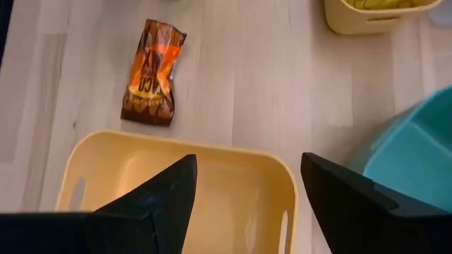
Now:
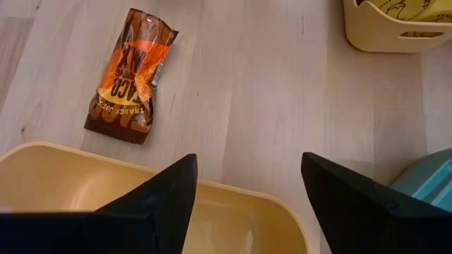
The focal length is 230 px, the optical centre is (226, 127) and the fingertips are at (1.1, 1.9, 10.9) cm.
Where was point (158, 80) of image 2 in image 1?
[174, 74]
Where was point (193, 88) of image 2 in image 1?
[203, 78]
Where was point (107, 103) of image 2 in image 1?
[137, 97]
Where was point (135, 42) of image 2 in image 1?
[154, 46]
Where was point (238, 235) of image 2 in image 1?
[246, 186]
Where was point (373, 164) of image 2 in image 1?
[351, 127]
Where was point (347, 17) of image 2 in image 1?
[325, 6]
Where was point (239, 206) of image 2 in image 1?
[246, 163]
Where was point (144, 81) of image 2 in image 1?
[164, 77]
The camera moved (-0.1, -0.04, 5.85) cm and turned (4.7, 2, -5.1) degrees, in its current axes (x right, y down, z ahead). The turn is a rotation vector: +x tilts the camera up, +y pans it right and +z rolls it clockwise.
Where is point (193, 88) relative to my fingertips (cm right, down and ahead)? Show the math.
Match in image 1: (203, 78)
Lens distortion: small
Without the rotation = (203, 78) rotated by (-4.7, -2, 5.1) degrees = (199, 95)
Disparity in y = 95 - 88 = 7 px, too small to triangulate
Estimated depth ~ 23.7 cm
Right of the camera = (x - centre x) * depth / focal length = (193 - 226) * 23.7 / 230 = -3.4 cm
Down from the camera = (y - centre y) * depth / focal length = (88 - 127) * 23.7 / 230 = -4.0 cm
Offset = (right, down, depth) - fingertips = (-3.4, -4.0, 23.7) - (1.1, 1.9, 10.9) = (-4.5, -5.9, 12.8) cm
Would closing now pinch that exact spot? no
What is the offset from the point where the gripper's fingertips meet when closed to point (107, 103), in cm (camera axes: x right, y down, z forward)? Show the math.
Match in image 1: (137, 97)
Lens distortion: small
Without the rotation = (137, 97) rotated by (-4.7, -2, 5.1) degrees = (131, 108)
Disparity in x = 131 - 107 = 24 px
Pixels from centre = 131 - 226 = -95 px
Depth = (focal length * move right - pixels from centre * move ahead) / disparity = (230 * (-0.1) - (-95) * 5.85) / 24 = (-23 - (-555.75)) / 24 = 532.75 / 24 = 22.2 cm
Right of the camera = (x - centre x) * depth / focal length = (107 - 226) * 22.2 / 230 = -11.5 cm
Down from the camera = (y - centre y) * depth / focal length = (103 - 127) * 22.2 / 230 = -2.3 cm
Offset = (right, down, depth) - fingertips = (-11.5, -2.3, 22.2) - (1.1, 1.9, 10.9) = (-12.6, -4.2, 11.3) cm
Would closing now pinch that exact spot? no
